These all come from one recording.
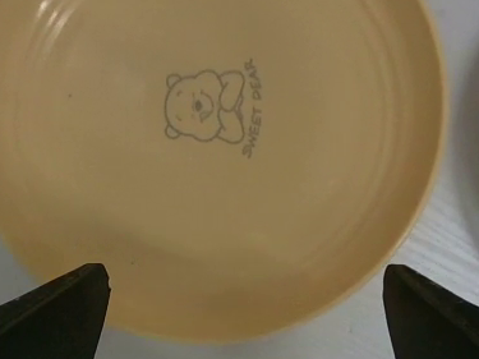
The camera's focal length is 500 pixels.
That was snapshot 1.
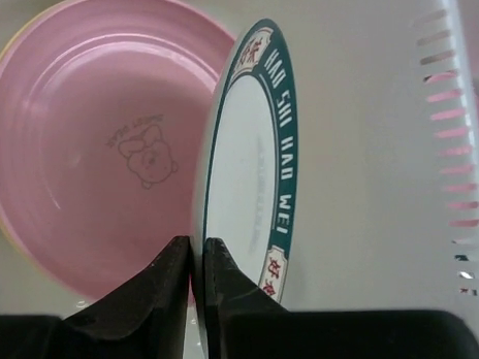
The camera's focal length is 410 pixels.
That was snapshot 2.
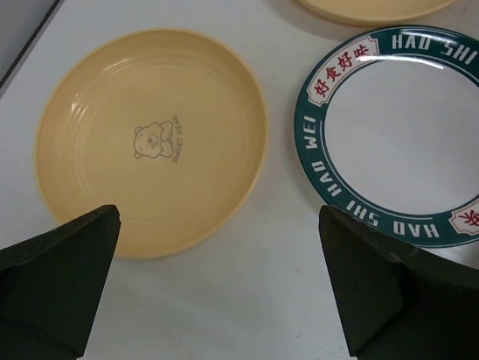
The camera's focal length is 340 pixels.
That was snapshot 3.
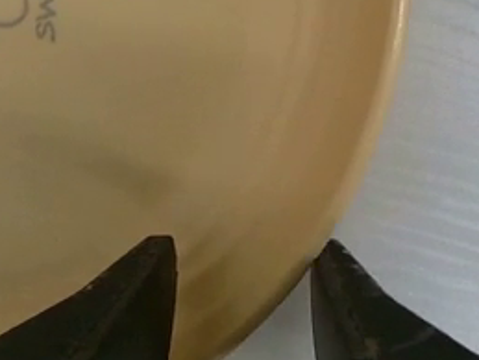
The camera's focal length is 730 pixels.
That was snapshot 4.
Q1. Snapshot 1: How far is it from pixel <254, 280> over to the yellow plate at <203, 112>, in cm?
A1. 7.9 centimeters

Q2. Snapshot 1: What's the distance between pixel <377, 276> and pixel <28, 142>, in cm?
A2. 16.7 centimeters

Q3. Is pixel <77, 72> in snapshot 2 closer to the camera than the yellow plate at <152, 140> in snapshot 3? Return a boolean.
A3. true

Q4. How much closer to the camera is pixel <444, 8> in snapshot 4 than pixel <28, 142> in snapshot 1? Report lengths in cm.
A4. 8.3 centimeters

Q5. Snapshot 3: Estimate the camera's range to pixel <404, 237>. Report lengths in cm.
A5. 24.0 centimeters

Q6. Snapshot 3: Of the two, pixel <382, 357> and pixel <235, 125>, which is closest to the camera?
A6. pixel <382, 357>

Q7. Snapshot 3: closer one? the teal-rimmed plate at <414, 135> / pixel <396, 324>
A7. pixel <396, 324>

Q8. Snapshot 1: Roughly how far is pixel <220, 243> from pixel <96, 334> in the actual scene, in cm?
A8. 9.0 centimeters

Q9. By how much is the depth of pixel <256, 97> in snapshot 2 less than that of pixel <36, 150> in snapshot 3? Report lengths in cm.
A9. 11.0 centimeters

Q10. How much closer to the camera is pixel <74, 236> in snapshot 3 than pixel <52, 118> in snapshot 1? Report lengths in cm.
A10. 12.9 centimeters

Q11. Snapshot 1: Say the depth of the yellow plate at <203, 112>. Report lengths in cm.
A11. 23.2 centimeters

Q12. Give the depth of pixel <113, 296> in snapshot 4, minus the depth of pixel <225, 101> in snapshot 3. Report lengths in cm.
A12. -18.8 centimeters

